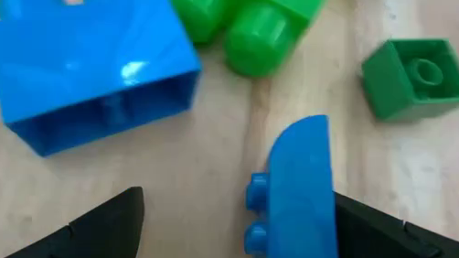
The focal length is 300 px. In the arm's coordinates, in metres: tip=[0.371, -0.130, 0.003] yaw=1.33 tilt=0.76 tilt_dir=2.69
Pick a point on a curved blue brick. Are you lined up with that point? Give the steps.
Curved blue brick: pixel (298, 196)
Spot straight below the gripper: (214, 202)
Error right in the picture ≈ 0.014 m
Error up in the picture ≈ -0.006 m, after correcting for the viewing angle (in raw pixels, the point is above the landing spot)
Picture right, in the arm's axes = (cos(yaw), sin(yaw)) = (cos(1.33), sin(1.33)) = (0.238, 0.971)
Picture up, in the arm's axes = (-sin(yaw), cos(yaw)) = (-0.971, 0.238)
Move = error right × picture right + error up × picture up = 0.014 × (0.238, 0.971) + (-0.006) × (-0.971, 0.238) = (0.009, 0.012) m
New position = tip + move = (0.371, -0.130) + (0.009, 0.012) = (0.380, -0.118) m
Length of the move = √(0.009² + 0.012²) = 0.015 m
Lined up (within 0.02 m)? 0.015 < 0.02, so yes
